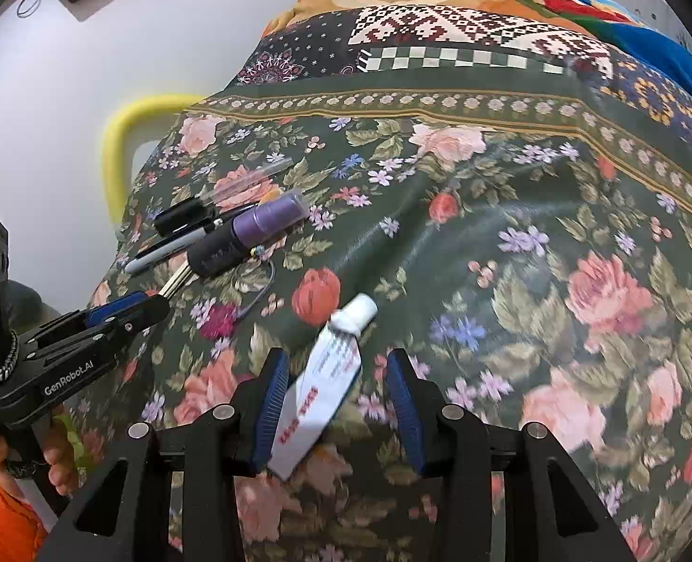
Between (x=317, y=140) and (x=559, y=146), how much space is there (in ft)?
0.60

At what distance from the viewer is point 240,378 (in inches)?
5.06

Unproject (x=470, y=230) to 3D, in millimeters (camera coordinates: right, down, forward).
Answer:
(68, -28, 148)

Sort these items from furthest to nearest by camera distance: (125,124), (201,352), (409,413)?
(125,124)
(201,352)
(409,413)

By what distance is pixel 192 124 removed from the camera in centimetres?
26.8

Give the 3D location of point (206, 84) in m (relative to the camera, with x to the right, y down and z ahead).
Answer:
(-0.472, -0.686, 0.749)

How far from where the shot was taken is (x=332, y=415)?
134 mm

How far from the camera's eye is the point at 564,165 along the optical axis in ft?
0.41

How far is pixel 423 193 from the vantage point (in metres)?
0.15

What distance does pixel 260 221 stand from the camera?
164mm

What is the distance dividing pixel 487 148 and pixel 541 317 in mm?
105

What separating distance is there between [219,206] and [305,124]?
0.342 feet

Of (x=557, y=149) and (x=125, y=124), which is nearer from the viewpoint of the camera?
(x=557, y=149)

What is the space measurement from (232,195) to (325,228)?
0.345 ft

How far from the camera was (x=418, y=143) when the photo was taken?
0.577ft

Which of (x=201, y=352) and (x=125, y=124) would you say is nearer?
(x=201, y=352)

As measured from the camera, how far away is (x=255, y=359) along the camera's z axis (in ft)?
0.43

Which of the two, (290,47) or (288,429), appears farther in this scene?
(290,47)

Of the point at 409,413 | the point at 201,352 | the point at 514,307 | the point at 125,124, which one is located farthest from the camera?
the point at 125,124

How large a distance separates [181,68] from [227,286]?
0.95m

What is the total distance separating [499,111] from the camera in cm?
15.9

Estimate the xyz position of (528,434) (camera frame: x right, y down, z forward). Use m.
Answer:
(0.053, 0.043, 0.062)

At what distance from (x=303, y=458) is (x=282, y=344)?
64 millimetres
